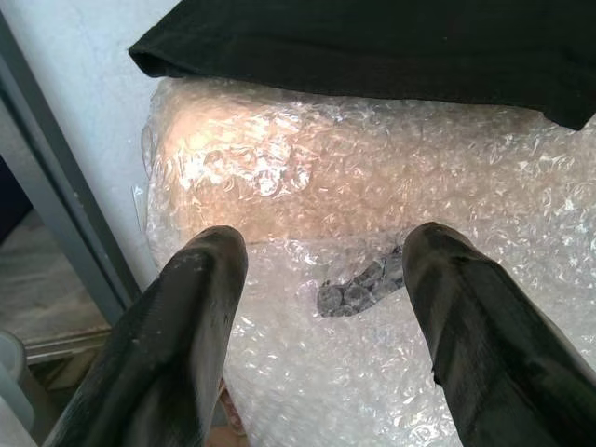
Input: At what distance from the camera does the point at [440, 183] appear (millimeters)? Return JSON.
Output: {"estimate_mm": 141}
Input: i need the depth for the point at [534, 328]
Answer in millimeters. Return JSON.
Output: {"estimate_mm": 60}
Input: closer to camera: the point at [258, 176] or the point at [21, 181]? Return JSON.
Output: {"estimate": "point at [258, 176]"}
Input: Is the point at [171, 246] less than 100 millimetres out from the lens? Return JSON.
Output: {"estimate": false}
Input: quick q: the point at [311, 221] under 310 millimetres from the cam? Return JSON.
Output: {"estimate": true}
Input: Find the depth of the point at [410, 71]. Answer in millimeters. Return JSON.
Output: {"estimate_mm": 149}
